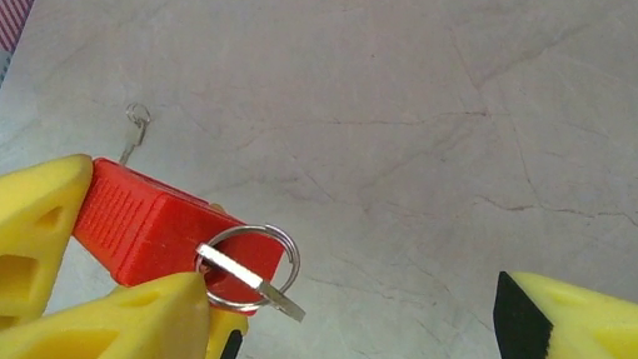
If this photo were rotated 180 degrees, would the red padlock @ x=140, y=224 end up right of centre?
Yes.
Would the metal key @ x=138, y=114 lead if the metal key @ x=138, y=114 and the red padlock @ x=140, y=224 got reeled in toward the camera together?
No.
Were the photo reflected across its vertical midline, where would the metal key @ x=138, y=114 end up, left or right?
Right.
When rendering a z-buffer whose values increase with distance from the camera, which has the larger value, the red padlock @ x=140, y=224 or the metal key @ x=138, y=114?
The metal key.
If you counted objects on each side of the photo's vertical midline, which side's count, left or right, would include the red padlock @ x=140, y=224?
Left.
